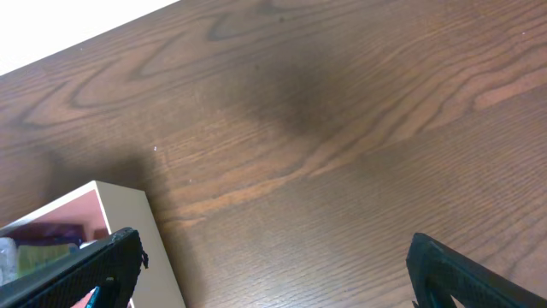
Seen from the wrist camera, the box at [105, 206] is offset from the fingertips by 7 inches to the left.
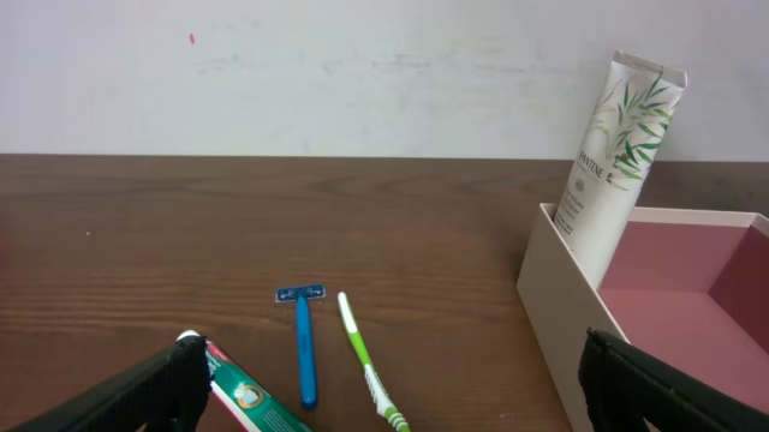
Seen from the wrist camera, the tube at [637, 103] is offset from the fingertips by 6 inches to the right.
